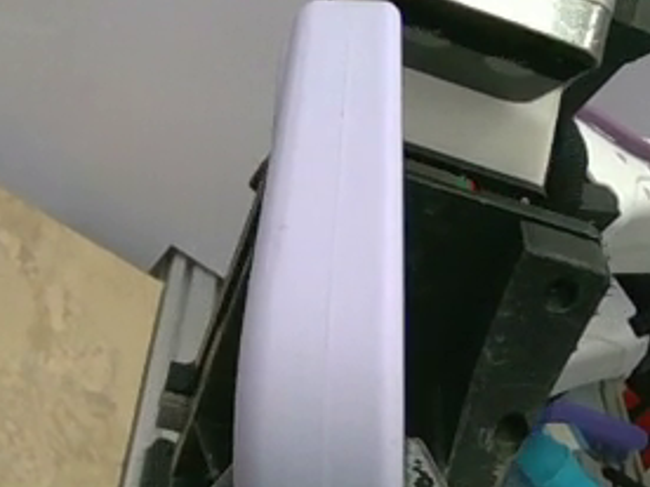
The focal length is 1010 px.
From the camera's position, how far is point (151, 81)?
755mm

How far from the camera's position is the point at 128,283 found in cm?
79.1

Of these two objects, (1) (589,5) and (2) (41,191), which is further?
(2) (41,191)

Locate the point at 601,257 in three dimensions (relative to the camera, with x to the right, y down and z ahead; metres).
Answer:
(0.061, 0.003, 0.219)

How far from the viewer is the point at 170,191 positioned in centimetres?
81.0

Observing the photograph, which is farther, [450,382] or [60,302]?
[60,302]

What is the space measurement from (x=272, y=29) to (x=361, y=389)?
0.679m

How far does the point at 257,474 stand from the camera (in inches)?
2.78

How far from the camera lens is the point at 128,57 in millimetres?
746

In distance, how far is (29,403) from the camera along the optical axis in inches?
25.54

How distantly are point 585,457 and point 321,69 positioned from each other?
3.184 feet

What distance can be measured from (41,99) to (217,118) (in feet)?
0.424

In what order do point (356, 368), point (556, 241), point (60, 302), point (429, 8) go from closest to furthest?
point (356, 368) < point (429, 8) < point (556, 241) < point (60, 302)

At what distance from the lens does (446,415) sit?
0.230m

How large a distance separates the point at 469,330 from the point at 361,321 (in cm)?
15.6

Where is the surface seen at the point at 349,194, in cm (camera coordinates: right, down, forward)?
(0.2, -0.4, 8.2)

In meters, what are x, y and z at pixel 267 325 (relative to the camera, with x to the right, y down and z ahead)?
(-0.004, 0.006, 0.073)

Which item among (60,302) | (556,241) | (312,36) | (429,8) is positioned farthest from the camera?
(60,302)

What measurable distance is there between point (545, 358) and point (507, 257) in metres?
0.026

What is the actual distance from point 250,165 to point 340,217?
0.719m

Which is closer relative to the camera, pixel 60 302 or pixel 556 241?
pixel 556 241

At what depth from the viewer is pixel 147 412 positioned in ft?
2.319

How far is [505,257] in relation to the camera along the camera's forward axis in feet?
0.718
